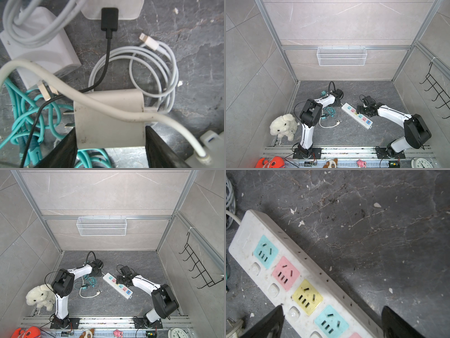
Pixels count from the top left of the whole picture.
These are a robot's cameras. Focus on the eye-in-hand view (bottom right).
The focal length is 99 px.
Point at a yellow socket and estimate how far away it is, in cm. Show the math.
Position in the image: (306, 297)
Edge pixels: (298, 288), (316, 307)
Size in the image = √((316 − 298)² + (307 − 288)²) = 26 px
True size ≈ 3.3 cm
Distance from the camera = focal length × true size / size in the image = 99 × 3.3 / 26 = 12.6 cm
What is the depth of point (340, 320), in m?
0.118
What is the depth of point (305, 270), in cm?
12.7
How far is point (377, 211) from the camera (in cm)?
12.8
